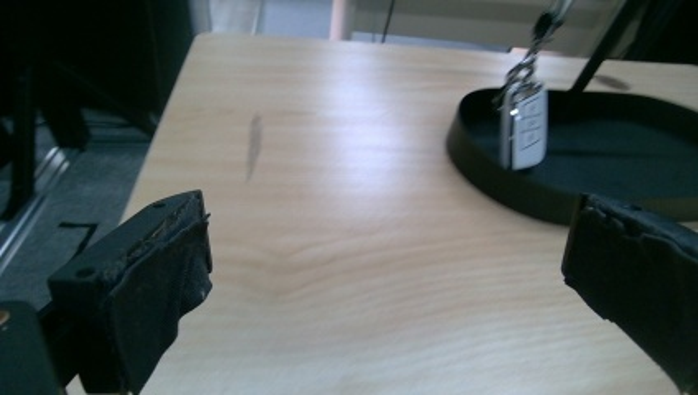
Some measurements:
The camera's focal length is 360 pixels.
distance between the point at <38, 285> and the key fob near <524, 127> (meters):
1.102
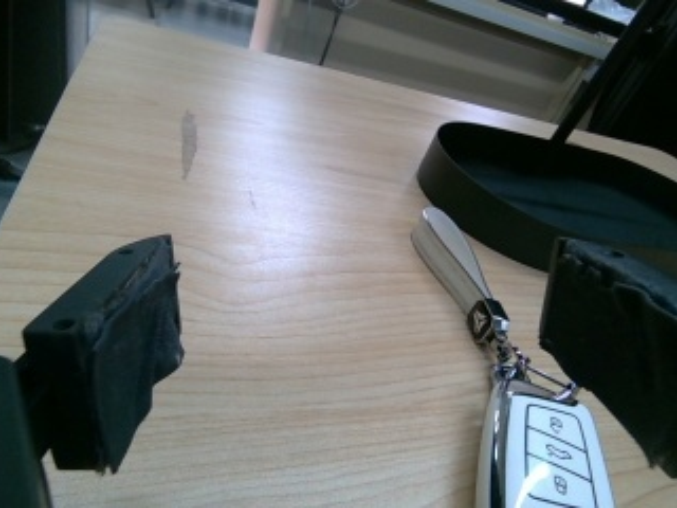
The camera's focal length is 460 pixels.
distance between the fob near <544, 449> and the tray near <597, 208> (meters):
0.319
